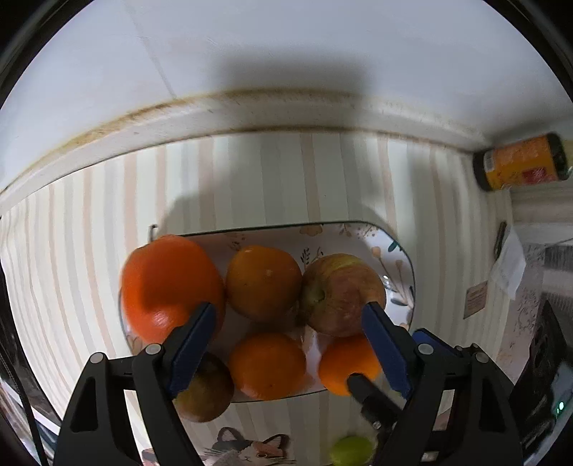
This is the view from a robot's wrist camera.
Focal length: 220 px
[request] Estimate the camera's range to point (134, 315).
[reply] 0.104 metres
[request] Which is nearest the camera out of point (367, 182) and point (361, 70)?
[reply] Point (361, 70)
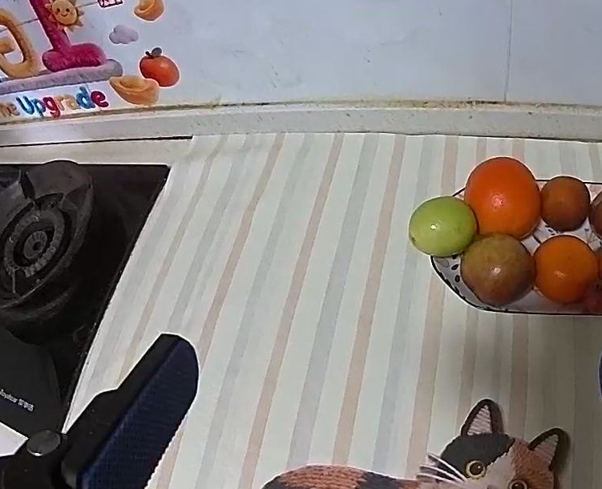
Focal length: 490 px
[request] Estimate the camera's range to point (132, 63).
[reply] 0.624 metres
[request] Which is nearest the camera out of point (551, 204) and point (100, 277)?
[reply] Point (551, 204)
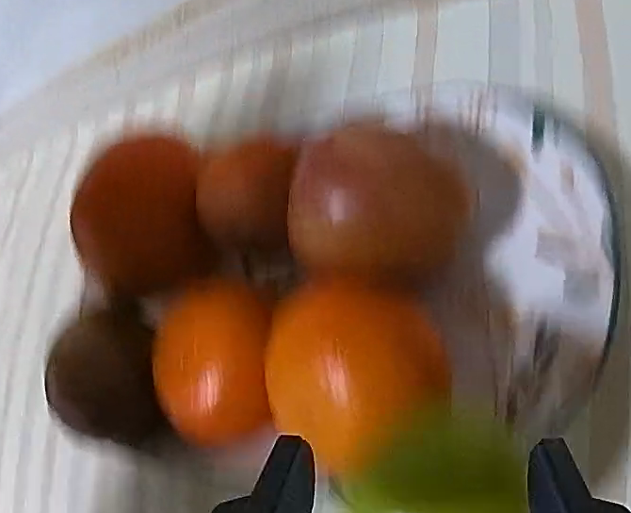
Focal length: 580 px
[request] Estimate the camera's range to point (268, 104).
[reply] 0.333 metres
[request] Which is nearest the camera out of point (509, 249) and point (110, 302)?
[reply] Point (509, 249)
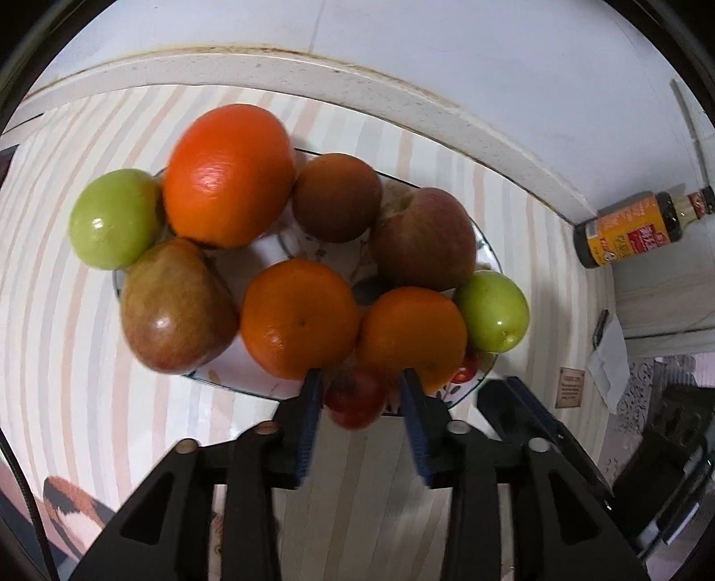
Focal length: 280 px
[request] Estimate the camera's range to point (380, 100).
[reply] 0.201 metres
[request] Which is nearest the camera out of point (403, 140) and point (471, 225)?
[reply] Point (471, 225)
